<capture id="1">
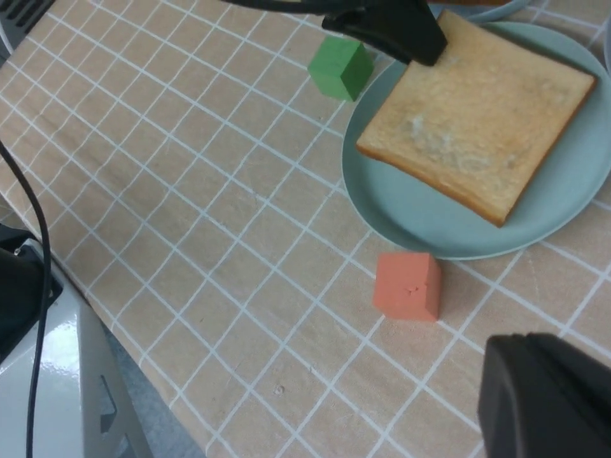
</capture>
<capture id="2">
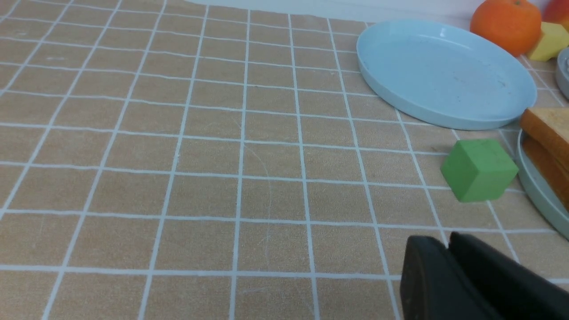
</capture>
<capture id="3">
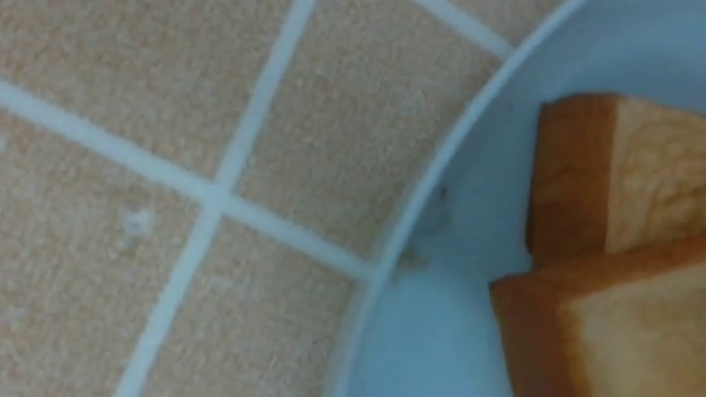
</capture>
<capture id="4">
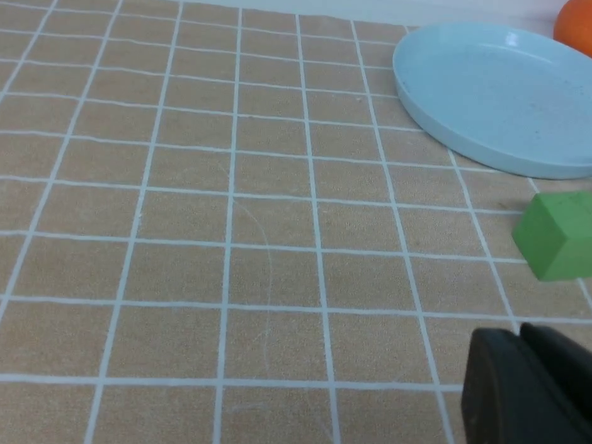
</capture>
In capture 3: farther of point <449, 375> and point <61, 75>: Point <449, 375>
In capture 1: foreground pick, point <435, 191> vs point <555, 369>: Point <555, 369>
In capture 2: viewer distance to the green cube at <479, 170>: 28.5 cm
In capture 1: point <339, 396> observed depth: 38.7 cm
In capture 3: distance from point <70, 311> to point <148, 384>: 1.4 cm
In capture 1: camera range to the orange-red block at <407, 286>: 36.4 cm
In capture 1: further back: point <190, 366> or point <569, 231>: Point <190, 366>
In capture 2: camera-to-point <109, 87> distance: 33.9 cm
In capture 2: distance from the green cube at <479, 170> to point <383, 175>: 6.7 cm
